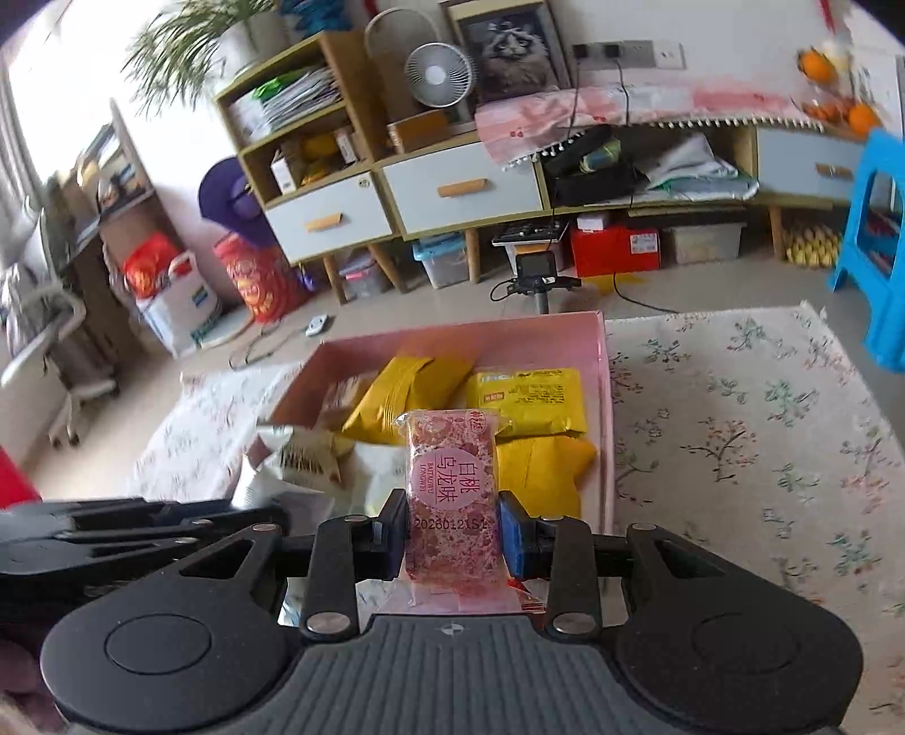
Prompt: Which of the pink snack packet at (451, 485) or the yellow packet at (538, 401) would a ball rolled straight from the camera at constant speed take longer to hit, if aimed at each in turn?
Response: the yellow packet

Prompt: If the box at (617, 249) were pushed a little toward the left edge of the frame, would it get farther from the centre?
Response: no

